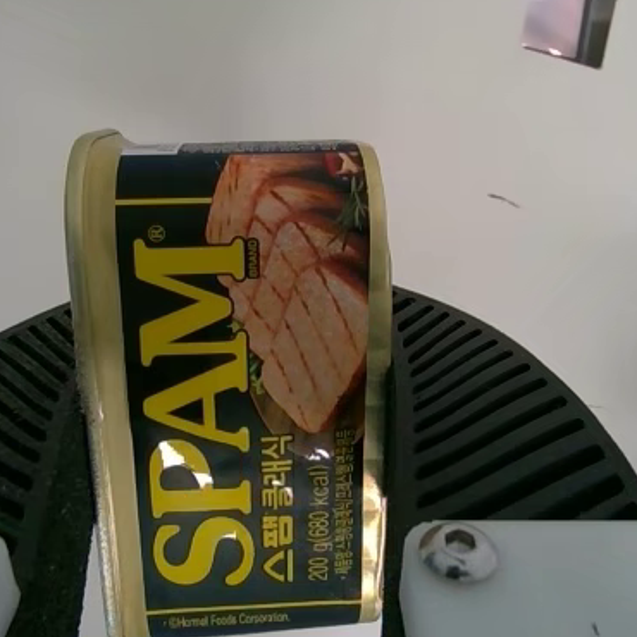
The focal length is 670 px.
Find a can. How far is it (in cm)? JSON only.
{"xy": [231, 262], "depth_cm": 10.1}
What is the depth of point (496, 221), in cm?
32.5
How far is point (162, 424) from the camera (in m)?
0.103
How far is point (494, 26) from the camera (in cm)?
29.3
